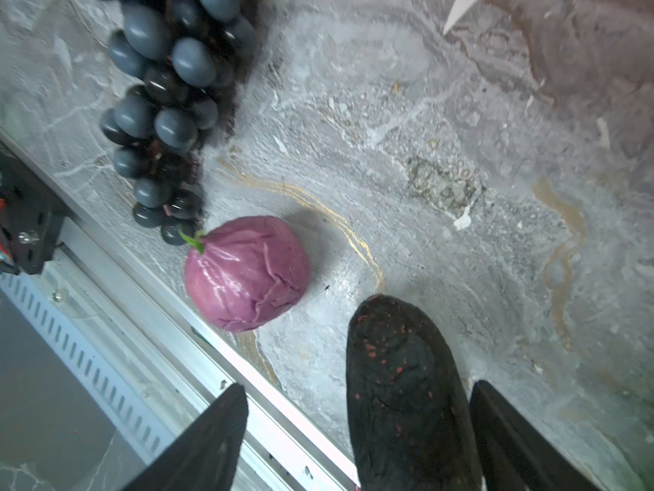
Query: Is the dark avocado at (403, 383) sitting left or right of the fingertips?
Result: Right.
